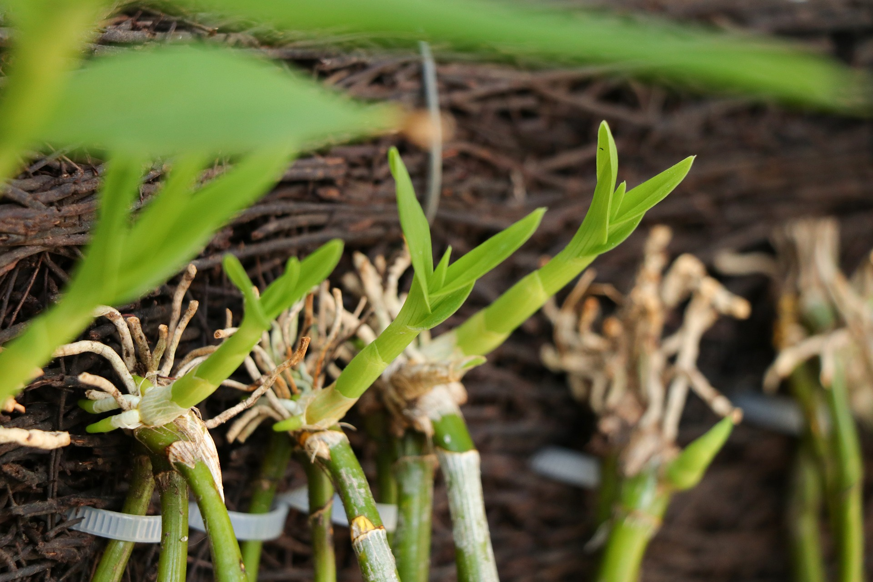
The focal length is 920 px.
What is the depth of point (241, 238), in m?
0.254
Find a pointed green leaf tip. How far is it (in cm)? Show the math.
Position in the image: (412, 224)
Endpoints: (394, 148), (429, 310)
Apparent size = √((429 − 394)² + (310 − 148)²) = 166 px
Actual size ≈ 3.2 cm
Distance from the camera = focal length × actual size / apparent size = 920 × 3.2 / 166 = 17.7 cm
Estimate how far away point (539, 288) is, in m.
0.215
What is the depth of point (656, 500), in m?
0.308
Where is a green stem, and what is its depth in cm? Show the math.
Position in the image: (518, 303)
Endpoints: (460, 348), (594, 256)
Apparent size = √((594 − 460)² + (348 − 256)²) = 163 px
Actual size ≈ 3.9 cm
Distance from the camera = focal length × actual size / apparent size = 920 × 3.9 / 163 = 22.0 cm
